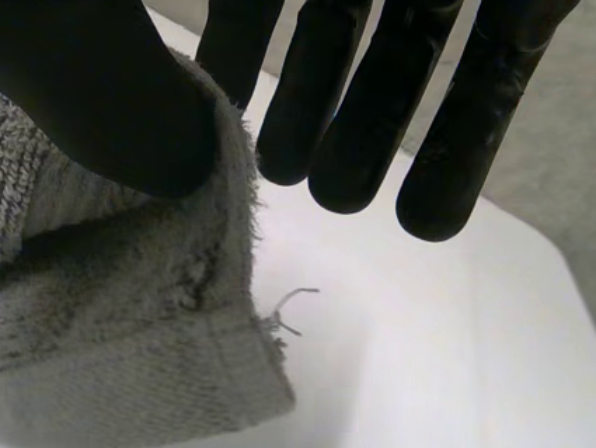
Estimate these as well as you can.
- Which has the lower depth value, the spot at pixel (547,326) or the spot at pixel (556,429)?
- That would be the spot at pixel (556,429).
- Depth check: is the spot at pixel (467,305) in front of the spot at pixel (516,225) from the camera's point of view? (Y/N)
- Y
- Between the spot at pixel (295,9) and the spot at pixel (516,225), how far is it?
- ~35.6 cm
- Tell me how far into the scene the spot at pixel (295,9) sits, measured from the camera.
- I'd estimate 64.4 cm.
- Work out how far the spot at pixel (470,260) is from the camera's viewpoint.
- It's 48.4 cm away.
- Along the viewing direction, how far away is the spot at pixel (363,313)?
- The depth is 35.2 cm.
